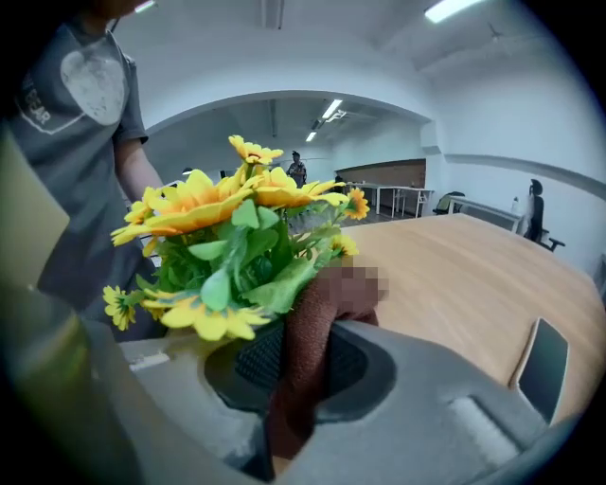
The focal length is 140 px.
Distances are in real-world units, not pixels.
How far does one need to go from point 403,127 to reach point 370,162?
1643mm

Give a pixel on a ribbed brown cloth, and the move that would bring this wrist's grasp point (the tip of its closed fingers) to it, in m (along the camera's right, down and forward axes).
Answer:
(308, 351), offset (0.009, 0.027, -0.017)

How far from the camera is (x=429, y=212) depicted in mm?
2465

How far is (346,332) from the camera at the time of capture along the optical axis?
89 mm

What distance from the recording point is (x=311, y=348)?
90 millimetres

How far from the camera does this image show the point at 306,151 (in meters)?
5.862

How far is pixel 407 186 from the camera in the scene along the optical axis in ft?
9.882

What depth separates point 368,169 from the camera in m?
4.288

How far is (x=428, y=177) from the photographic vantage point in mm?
2296

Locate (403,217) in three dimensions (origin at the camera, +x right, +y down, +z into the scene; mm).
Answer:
(2388, -621, 3027)

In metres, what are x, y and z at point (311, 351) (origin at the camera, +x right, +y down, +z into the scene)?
(0.005, 0.080, 0.090)

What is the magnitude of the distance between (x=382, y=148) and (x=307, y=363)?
4926 mm

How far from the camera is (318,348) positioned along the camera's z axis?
0.090 m
